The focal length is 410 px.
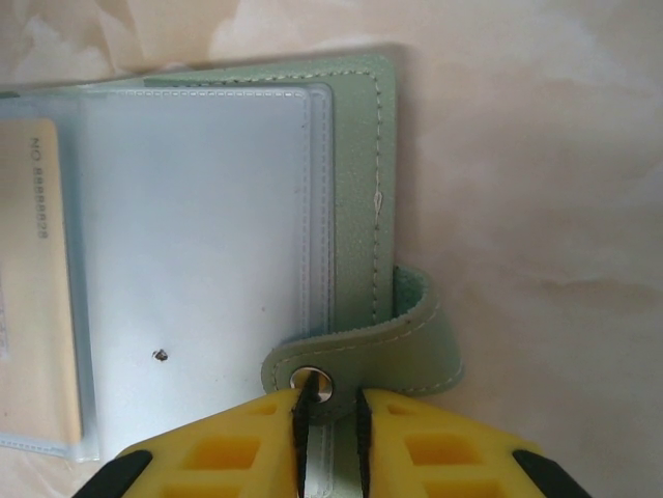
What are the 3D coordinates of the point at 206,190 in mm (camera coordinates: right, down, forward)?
(-28, -14, 91)

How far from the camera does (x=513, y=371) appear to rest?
86mm

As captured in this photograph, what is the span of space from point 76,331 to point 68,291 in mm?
11

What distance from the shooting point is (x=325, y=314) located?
89 mm

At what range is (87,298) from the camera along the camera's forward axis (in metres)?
0.103

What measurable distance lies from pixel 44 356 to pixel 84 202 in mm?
44

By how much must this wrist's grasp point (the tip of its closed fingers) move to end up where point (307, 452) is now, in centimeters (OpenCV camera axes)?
(-0.6, 1.2, 0.3)

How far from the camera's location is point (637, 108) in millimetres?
74

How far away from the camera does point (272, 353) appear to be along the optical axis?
91mm

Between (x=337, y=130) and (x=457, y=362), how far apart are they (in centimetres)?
5.4

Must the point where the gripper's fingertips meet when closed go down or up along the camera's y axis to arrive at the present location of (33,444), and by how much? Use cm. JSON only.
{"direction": "down", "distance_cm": 1.8}

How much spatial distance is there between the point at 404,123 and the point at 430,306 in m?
0.038

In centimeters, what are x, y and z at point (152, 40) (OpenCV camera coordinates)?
(-4.4, -5.2, 9.8)

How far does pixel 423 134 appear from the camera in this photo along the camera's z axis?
85 millimetres

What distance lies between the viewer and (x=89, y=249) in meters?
0.101

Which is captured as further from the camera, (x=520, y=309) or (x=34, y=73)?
(x=34, y=73)

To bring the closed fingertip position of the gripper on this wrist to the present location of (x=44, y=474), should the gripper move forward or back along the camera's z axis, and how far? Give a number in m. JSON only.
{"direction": "forward", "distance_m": 0.035}

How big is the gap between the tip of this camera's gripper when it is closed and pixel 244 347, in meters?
0.025

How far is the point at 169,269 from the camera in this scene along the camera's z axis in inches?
3.78

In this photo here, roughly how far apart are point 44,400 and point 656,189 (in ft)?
0.501

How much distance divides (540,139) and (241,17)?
0.229 ft

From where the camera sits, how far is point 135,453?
63mm

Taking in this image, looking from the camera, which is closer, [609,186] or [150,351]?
[609,186]

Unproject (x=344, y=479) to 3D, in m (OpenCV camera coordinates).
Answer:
(0.003, 0.053, 0.096)
